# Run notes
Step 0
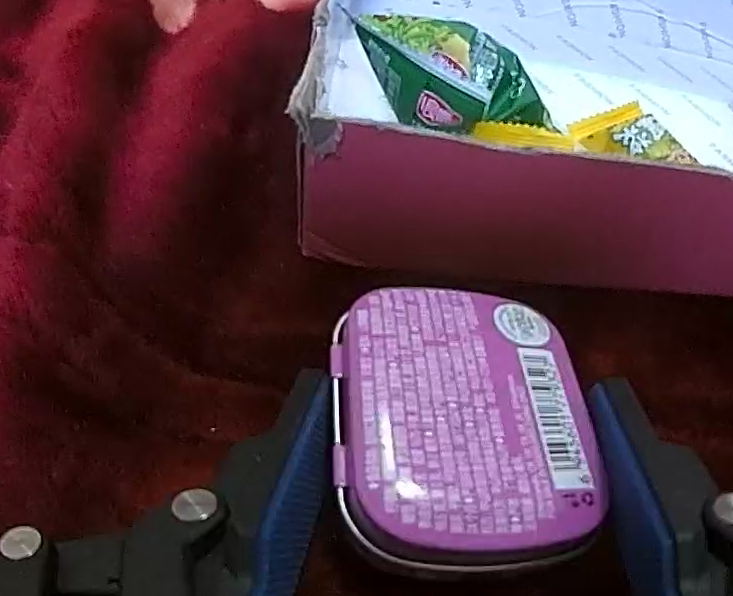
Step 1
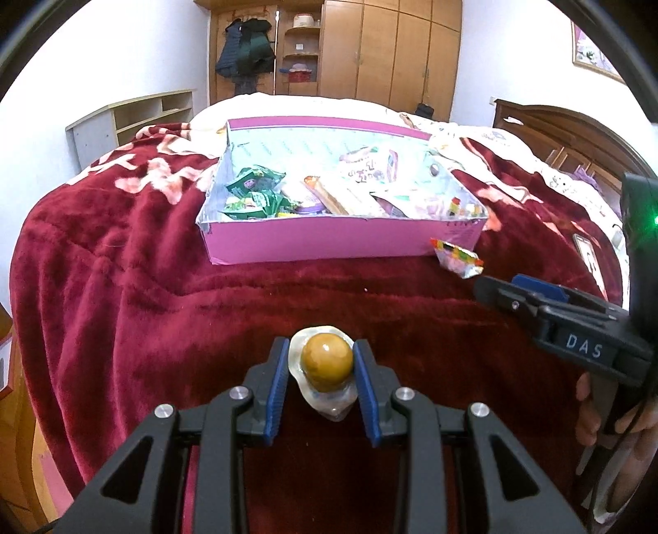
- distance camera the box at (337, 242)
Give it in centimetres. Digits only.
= 20.2
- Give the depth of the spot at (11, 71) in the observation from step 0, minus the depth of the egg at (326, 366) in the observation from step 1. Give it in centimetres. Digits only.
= 8.9
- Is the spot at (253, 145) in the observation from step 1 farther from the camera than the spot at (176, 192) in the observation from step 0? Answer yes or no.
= Yes.
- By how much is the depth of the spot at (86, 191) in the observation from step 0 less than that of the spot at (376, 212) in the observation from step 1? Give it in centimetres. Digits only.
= 7.9
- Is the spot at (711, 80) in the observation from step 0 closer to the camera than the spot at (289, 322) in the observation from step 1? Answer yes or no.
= No.
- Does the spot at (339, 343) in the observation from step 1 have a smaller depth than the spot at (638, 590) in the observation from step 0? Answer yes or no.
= No.
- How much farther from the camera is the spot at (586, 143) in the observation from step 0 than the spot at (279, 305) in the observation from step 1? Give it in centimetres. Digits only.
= 3.2
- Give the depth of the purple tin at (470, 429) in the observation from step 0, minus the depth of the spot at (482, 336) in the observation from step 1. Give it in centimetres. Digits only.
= -5.8
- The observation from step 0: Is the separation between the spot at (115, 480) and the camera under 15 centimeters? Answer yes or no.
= Yes.
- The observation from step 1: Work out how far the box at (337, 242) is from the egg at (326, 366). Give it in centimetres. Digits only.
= 11.9
